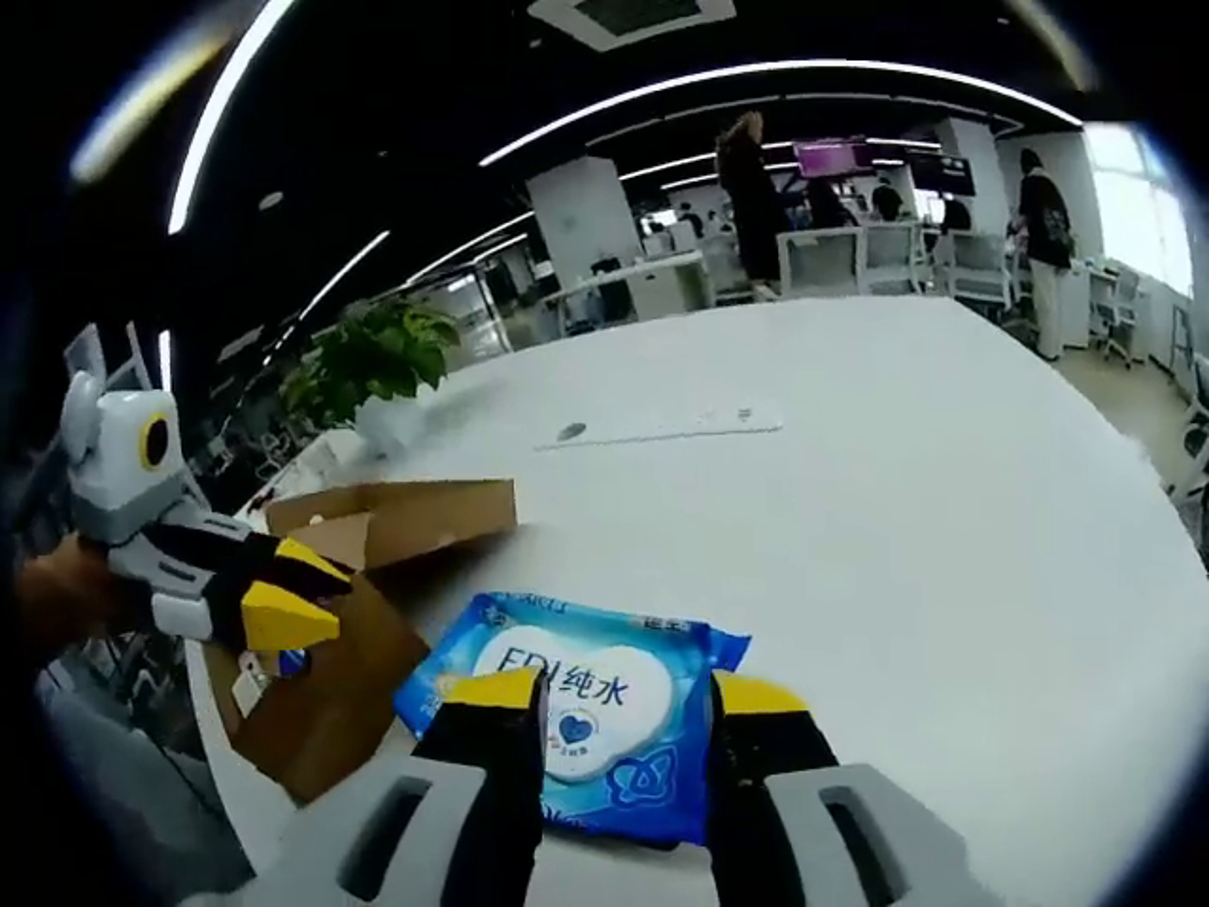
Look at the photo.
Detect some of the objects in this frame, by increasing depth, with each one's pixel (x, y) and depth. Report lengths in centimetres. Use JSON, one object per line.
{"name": "green potted plant", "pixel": [382, 352], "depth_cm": 58.8}
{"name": "white office chair", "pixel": [824, 261], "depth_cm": 150.8}
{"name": "white office chair", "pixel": [888, 267], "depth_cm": 174.5}
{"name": "white office chair", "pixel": [726, 273], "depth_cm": 261.5}
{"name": "white desk", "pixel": [677, 284], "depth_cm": 271.7}

